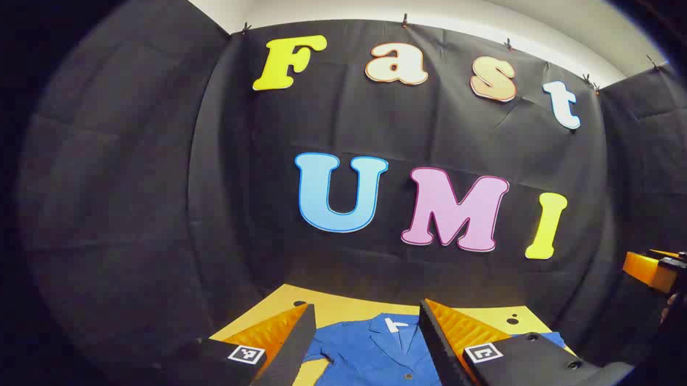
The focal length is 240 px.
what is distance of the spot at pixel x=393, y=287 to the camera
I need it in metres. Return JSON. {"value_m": 0.827}
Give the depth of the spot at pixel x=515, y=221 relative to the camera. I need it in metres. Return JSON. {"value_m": 0.661}
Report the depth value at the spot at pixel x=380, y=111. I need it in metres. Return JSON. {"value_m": 0.760}
